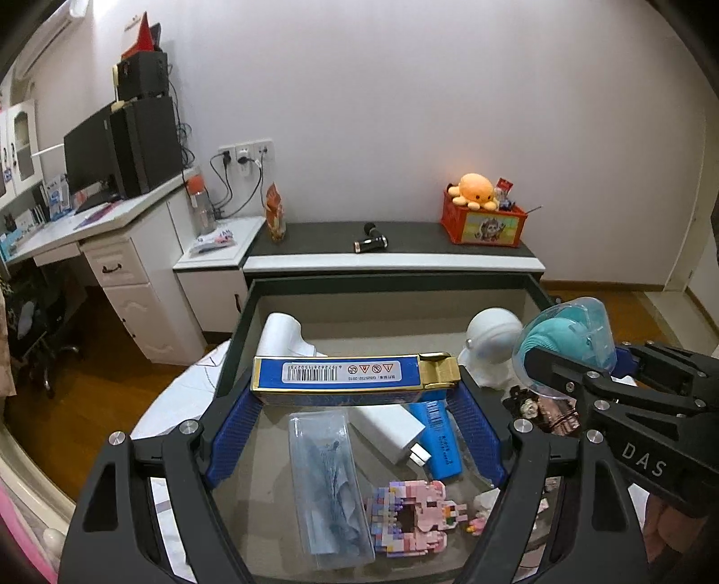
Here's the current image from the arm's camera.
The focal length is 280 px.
How far does the spot at pixel (x=395, y=229) lie from the point of view of this shot? Maybe 44.9 inches.
If you stretched a string from the spot at pixel (x=356, y=86) straight to the spot at pixel (x=458, y=247), how long would it be? 30.0 inches or so.
Which has the lower depth value, the spot at pixel (x=252, y=204) or the spot at pixel (x=314, y=380)? Going with the spot at pixel (x=314, y=380).
Can you estimate how far the spot at pixel (x=314, y=380) is from the spot at pixel (x=332, y=366)? The distance is about 0.3 inches.
